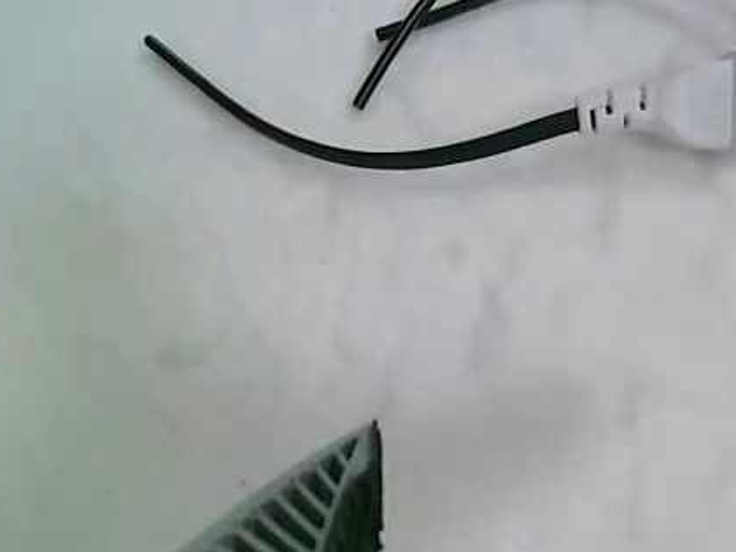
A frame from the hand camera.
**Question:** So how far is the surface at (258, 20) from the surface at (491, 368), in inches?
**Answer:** 4 in or so.

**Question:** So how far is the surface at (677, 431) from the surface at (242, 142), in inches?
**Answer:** 5 in or so.

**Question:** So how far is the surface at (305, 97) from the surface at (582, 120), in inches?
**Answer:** 3 in or so.

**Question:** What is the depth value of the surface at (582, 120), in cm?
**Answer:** 17 cm from the camera.

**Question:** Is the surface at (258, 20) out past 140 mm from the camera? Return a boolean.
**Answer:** True

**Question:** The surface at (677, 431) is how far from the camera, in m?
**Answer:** Looks like 0.16 m.

